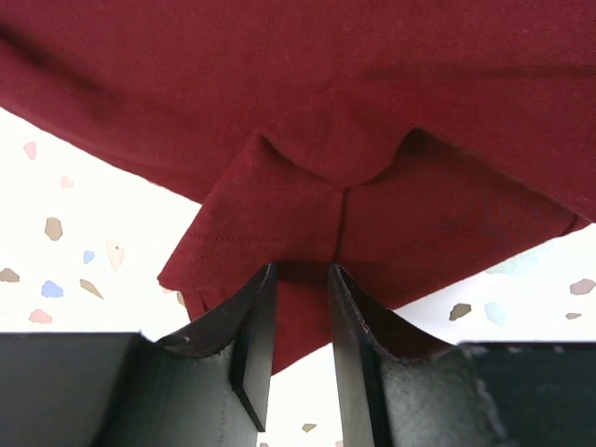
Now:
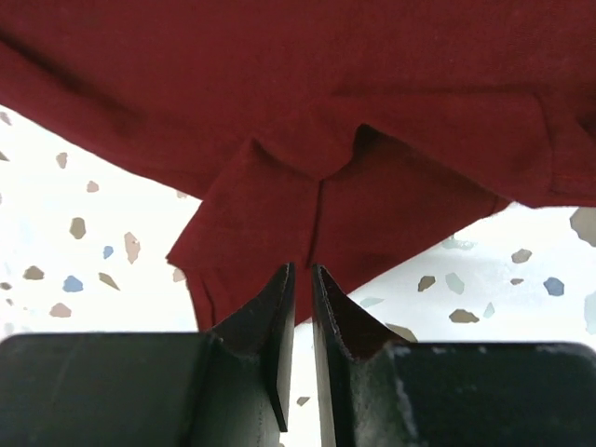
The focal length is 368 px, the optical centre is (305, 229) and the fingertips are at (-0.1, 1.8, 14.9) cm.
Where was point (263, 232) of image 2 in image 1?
[274, 247]
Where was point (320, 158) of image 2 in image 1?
[343, 160]
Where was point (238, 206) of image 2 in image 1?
[244, 217]
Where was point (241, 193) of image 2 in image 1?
[247, 201]
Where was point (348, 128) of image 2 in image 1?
[383, 123]
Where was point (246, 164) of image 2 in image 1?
[252, 166]
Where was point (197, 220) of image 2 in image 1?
[193, 235]
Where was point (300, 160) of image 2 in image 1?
[318, 162]
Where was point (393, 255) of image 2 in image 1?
[433, 278]
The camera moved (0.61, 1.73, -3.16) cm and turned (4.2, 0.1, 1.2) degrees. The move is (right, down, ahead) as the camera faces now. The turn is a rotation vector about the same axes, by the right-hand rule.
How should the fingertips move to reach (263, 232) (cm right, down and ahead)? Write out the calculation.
Same point in image 1: (274, 247)
Lens distortion: small
Corrected for the turn = (274, 247) rotated by (-4.2, -0.1, -1.2) degrees = (274, 275)
Disparity in y = 275 − 232 = 43 px
Pixels from centre = 275 − 229 = 46 px
Depth = (focal length × move down − pixels from centre × move ahead) / disparity = (368 × 1.73 − 46 × (-3.16)) / 43 = (636.64 − (-145.36)) / 43 = 782 / 43 = 18.2 cm
Right of the camera = (x − centre x) × depth / focal length = (263 − 305) × 18.2 / 368 = -2.1 cm
Down from the camera = (y − centre y) × depth / focal length = (232 − 229) × 18.2 / 368 = 0.1 cm
Offset = (right, down, depth) − fingertips = (-2.1, 0.1, 18.2) − (-0.1, 1.8, 14.9) = (-2.0, -1.7, 3.3) cm
Would closing now pinch that exact spot? no
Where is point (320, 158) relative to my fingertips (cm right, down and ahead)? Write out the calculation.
Same point in image 1: (343, 160)
Lens distortion: small
Corrected for the turn = (343, 160) rotated by (-4.2, -0.1, -1.2) degrees = (341, 187)
Disparity in y = 187 − 158 = 29 px
Pixels from centre = 187 − 229 = -42 px
Depth = (focal length × move down − pixels from centre × move ahead) / disparity = (368 × 1.73 − (-42) × (-3.16)) / 29 = (636.64 − 132.72) / 29 = 503.92 / 29 = 17.4 cm
Right of the camera = (x − centre x) × depth / focal length = (320 − 305) × 17.4 / 368 = 0.7 cm
Down from the camera = (y − centre y) × depth / focal length = (158 − 229) × 17.4 / 368 = -3.4 cm
Offset = (right, down, depth) − fingertips = (0.7, -3.4, 17.4) − (-0.1, 1.8, 14.9) = (0.8, -5.2, 2.5) cm
Would closing now pinch that exact spot? no
